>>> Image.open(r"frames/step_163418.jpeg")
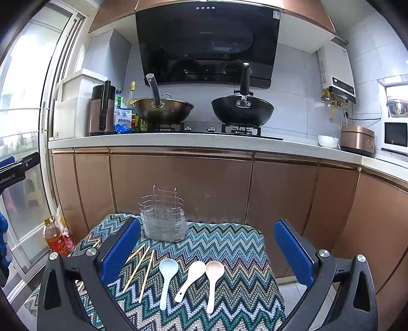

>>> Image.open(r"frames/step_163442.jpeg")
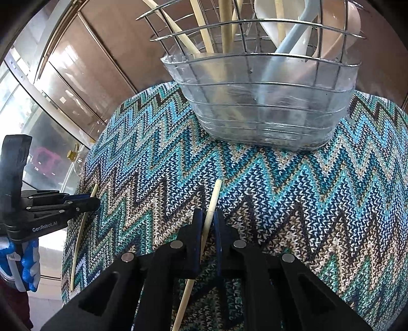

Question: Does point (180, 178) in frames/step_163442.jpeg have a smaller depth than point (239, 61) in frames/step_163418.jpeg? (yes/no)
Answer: yes

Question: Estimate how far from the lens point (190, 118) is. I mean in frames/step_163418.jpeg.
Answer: 106.5 cm

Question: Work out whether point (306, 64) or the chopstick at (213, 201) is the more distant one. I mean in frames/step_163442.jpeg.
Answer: the chopstick at (213, 201)

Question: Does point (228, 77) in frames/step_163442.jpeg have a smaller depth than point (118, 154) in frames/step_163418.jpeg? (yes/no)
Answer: yes

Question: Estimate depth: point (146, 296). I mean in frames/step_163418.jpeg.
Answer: 25.3 cm

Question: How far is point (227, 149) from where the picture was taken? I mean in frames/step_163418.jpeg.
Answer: 52.4 cm

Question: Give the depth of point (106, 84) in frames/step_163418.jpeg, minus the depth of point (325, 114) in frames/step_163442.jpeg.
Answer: 41.7 cm

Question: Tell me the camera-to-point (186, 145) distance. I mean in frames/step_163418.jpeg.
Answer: 52.4 cm

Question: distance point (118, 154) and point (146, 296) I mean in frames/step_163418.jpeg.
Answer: 51.2 cm

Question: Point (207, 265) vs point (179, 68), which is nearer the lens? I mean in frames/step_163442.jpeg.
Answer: point (179, 68)

